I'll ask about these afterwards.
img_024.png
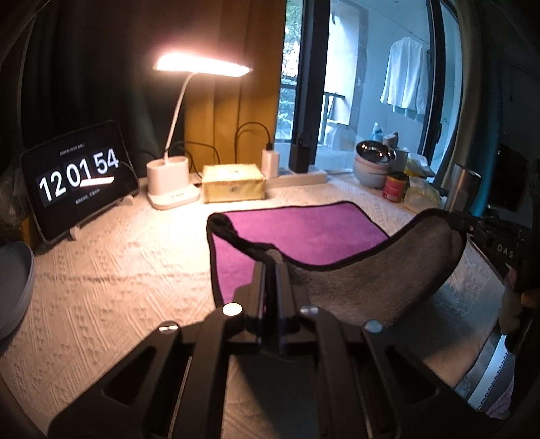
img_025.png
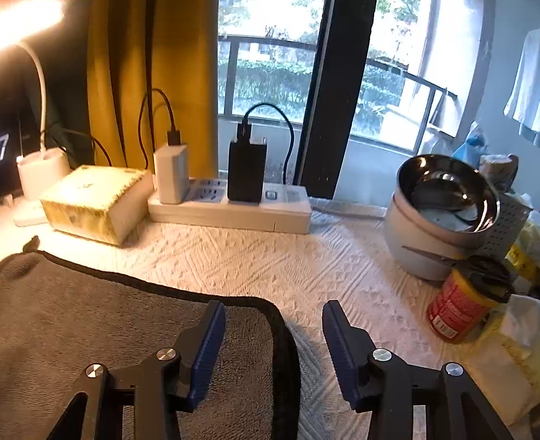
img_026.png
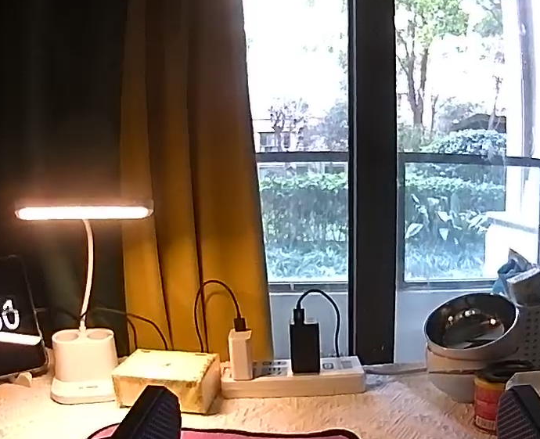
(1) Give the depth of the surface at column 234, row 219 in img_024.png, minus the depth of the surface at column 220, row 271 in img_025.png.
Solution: 11.7 cm
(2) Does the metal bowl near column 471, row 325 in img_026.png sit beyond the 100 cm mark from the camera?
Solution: No
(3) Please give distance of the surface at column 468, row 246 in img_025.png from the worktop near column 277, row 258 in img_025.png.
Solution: Roughly 19.1 cm
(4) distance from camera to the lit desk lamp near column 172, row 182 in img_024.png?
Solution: Roughly 39.2 cm
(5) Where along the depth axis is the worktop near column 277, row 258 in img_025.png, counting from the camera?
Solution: Roughly 25.5 cm
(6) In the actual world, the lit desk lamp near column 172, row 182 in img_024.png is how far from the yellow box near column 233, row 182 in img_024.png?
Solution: Roughly 13.3 cm
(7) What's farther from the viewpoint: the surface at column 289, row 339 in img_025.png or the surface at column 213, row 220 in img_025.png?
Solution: The surface at column 213, row 220 in img_025.png
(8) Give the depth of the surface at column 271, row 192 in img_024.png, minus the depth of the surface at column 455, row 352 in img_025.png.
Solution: 29.5 cm
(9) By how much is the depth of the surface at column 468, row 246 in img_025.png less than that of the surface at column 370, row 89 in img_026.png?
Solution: 57.4 cm
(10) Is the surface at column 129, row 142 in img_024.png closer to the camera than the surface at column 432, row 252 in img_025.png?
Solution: No
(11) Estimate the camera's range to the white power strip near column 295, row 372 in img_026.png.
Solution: Roughly 62.4 cm
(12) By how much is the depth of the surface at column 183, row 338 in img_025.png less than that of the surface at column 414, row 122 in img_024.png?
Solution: 140.4 cm
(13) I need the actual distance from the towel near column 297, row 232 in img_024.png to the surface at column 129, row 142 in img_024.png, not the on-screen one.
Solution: Roughly 42.9 cm
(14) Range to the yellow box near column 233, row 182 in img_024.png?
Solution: Roughly 38.7 cm
